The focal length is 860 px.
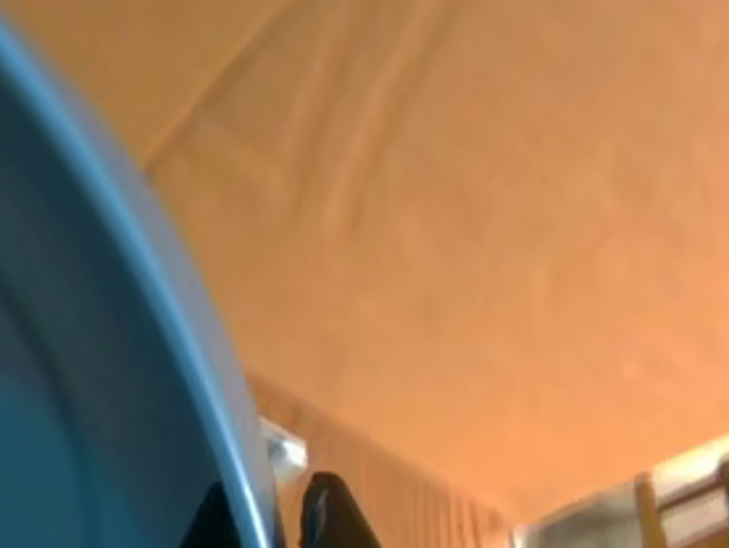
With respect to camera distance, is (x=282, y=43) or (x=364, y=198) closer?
(x=282, y=43)

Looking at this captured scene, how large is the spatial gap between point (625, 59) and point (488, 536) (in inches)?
15.30

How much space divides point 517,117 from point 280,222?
0.457 feet

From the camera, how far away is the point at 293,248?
18.98 inches

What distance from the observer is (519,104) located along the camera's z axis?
406 mm

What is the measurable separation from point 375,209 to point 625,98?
135 mm

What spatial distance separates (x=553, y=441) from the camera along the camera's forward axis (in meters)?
0.598

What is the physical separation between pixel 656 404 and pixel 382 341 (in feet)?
0.585

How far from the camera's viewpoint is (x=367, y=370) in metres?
0.557

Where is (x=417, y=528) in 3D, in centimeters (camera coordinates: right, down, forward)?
(3.4, 17.4, 60.0)

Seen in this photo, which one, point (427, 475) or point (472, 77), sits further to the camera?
point (427, 475)

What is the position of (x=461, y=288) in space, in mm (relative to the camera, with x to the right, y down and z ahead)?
(54, 8, 496)

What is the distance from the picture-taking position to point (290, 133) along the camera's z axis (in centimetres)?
42.5

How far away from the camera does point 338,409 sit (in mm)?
592

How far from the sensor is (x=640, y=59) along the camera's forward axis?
1.265ft

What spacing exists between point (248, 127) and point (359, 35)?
0.077 m

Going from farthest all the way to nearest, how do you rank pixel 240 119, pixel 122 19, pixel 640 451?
1. pixel 640 451
2. pixel 240 119
3. pixel 122 19

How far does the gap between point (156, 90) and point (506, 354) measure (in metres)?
0.265

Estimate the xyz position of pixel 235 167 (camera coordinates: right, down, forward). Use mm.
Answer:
(-68, -56, 442)

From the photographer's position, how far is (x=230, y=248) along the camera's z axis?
0.485 meters

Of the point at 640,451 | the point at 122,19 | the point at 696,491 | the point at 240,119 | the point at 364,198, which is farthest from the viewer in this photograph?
the point at 696,491

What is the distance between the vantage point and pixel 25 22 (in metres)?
0.385

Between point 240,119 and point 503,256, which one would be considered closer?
point 240,119
